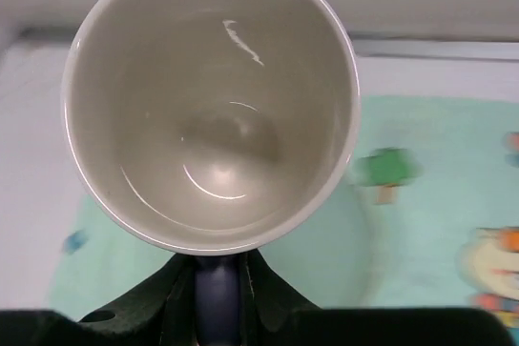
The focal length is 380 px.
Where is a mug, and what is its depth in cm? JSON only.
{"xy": [211, 89], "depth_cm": 14.7}
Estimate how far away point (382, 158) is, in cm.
39.1
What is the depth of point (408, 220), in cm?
36.5
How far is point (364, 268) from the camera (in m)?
0.36
